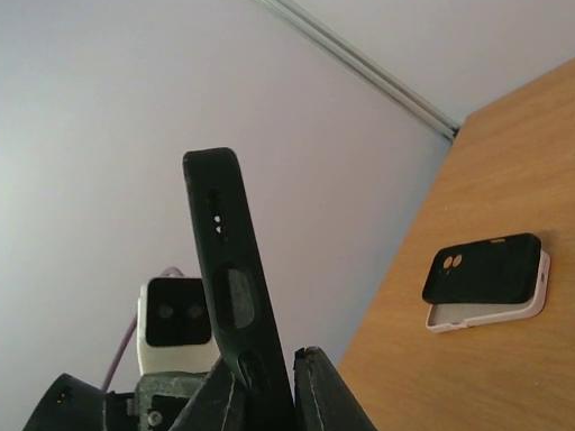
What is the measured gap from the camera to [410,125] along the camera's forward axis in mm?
886

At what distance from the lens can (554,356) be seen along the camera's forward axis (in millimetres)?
373

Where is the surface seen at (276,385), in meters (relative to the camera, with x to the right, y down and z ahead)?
(-0.002, 0.029, 0.076)

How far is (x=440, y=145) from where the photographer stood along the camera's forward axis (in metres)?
0.899

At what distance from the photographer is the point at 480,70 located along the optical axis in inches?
29.04

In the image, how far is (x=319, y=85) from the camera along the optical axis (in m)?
0.841

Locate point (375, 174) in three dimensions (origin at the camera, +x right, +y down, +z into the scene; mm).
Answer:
(167, -78, 849)

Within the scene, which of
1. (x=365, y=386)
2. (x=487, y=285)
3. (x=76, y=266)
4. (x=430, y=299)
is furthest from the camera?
(x=76, y=266)

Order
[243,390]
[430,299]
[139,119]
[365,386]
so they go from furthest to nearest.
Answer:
[139,119] > [365,386] > [430,299] > [243,390]

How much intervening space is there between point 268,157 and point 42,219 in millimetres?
385

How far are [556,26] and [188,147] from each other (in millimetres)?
570

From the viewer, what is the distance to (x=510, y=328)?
1.420 ft

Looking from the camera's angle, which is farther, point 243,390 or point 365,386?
point 365,386

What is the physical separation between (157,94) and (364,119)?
0.387 m

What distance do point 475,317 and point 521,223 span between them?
0.426 ft

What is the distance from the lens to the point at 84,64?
715 mm

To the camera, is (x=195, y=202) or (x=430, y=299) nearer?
(x=195, y=202)

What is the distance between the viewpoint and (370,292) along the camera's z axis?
0.807m

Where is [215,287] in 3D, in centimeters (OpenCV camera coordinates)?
(-1.3, 1.3, 8.0)

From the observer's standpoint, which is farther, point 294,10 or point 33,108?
point 294,10

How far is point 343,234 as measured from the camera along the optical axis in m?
0.811

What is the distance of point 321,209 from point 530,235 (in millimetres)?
399
